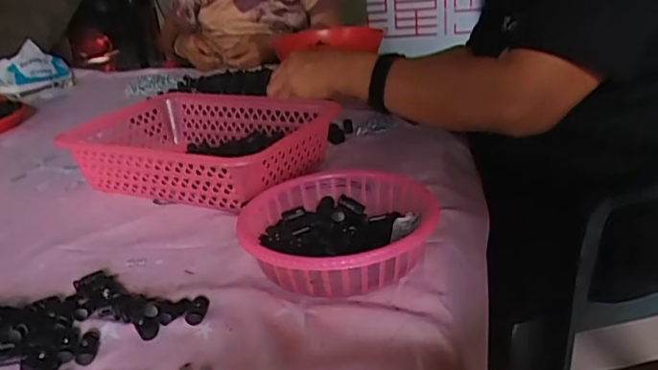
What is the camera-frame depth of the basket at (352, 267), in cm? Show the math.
Opposite edges: (236, 222), (438, 221)
Real size parallel to the image plane ~ 18.2 cm
Apparent size = sqrt((438 - 236)**2 + (222 - 221)**2) = 202 px
Focal length ~ 570 px
Depth = focal length * real size / apparent size = 570 * 18.2 / 202 = 51.4 cm
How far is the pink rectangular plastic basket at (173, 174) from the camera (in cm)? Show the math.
Opposite edges: (54, 140), (322, 156)
Real size parallel to the image plane ~ 34.1 cm
Apparent size = sqrt((322 - 54)**2 + (156 - 140)**2) = 268 px
Depth = focal length * real size / apparent size = 570 * 34.1 / 268 = 72.5 cm
